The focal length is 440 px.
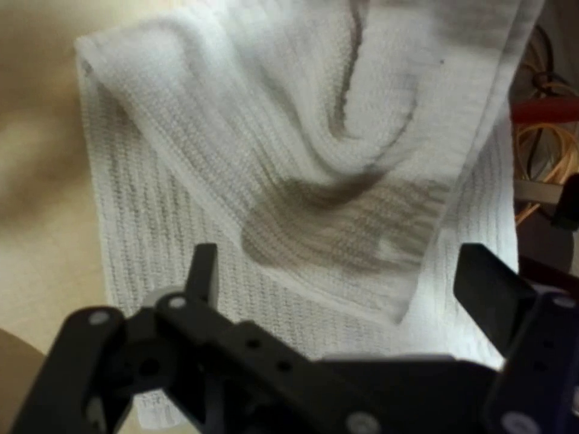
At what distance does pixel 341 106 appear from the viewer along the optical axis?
0.634 feet

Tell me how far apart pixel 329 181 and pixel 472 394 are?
11.9 centimetres

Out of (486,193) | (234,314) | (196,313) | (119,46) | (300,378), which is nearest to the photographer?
(300,378)

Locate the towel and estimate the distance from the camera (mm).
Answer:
(278, 139), 191 mm

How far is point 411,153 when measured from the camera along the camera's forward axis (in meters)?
0.196

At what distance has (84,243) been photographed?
0.652 ft

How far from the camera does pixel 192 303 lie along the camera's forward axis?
11.4 centimetres

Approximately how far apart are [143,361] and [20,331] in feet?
0.418

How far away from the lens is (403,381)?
0.092 metres

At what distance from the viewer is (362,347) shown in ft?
0.785

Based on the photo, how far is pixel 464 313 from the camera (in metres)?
0.248

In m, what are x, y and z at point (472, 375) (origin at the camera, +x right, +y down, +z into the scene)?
(0.038, 0.033, 0.095)

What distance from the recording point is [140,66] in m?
0.178

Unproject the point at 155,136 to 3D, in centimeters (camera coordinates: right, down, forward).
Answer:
(-5.5, -3.3, 18.0)

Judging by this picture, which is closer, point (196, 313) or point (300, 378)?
point (300, 378)

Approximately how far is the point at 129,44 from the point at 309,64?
7.4cm

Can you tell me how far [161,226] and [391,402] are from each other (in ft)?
0.459

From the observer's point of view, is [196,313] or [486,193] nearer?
[196,313]
